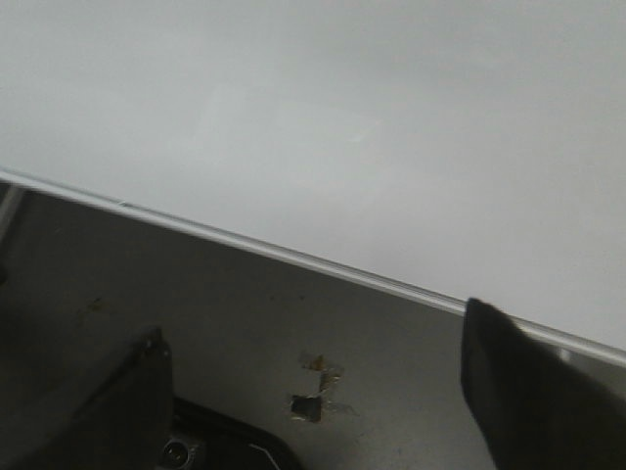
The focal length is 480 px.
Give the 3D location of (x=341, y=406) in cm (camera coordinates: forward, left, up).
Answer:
(90.9, -4.8, -34.4)

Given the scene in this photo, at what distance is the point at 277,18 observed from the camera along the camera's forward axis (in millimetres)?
292

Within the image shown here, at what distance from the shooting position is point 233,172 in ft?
1.25

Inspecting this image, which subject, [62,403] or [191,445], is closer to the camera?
[62,403]

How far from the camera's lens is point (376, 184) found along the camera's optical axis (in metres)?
0.35

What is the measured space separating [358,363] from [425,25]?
2.515ft

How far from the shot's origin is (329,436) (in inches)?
35.19

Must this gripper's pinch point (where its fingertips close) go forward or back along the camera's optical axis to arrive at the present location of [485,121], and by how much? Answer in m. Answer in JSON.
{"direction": "forward", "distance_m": 0.174}

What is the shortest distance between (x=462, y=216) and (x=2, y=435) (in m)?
0.31

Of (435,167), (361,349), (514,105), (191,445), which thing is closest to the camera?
(514,105)

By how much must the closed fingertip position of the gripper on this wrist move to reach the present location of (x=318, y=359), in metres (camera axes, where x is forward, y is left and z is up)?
(0.822, -0.003, -0.233)

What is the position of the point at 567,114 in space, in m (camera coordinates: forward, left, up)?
(0.274, -0.142, 0.062)

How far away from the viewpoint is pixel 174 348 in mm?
949

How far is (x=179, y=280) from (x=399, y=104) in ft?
2.59

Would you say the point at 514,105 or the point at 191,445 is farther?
the point at 191,445

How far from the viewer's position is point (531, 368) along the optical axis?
0.282 feet

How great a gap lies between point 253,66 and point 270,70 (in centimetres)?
1.2

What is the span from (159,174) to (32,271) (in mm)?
747

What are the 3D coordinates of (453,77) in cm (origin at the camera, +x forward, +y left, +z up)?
(28.0, -8.0, 8.5)

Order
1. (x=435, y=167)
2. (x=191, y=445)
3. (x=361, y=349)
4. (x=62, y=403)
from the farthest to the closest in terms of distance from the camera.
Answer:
(x=361, y=349) → (x=191, y=445) → (x=435, y=167) → (x=62, y=403)

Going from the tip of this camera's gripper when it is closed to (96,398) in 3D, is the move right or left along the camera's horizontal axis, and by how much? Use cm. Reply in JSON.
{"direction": "left", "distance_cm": 3.7}

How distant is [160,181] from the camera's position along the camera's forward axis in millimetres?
416

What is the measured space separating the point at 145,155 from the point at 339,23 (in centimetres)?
20.8

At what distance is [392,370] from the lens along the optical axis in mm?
927

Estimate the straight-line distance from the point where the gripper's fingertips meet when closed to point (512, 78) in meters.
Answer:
0.22

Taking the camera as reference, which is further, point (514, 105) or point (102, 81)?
point (102, 81)

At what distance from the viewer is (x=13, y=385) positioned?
921 mm
